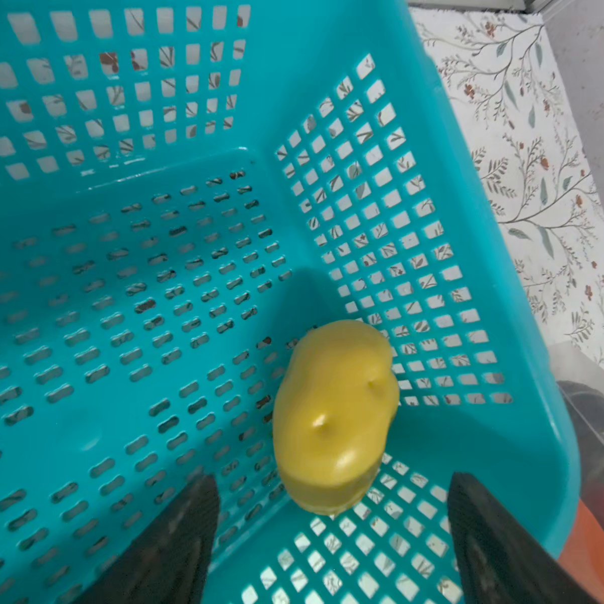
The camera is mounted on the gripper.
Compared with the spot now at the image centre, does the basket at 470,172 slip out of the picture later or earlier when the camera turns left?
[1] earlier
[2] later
1
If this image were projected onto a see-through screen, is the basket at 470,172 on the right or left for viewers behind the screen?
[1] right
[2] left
2
